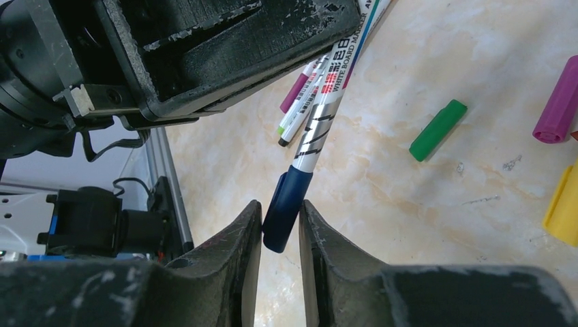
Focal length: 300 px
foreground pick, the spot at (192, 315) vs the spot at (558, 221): the spot at (192, 315)
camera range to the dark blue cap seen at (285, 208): 0.132 m
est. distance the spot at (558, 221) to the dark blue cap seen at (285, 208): 0.125 m
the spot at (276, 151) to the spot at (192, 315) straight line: 0.264 m
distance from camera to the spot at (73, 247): 0.339 m
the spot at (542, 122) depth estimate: 0.144 m
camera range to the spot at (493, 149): 0.165 m
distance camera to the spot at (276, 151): 0.307 m
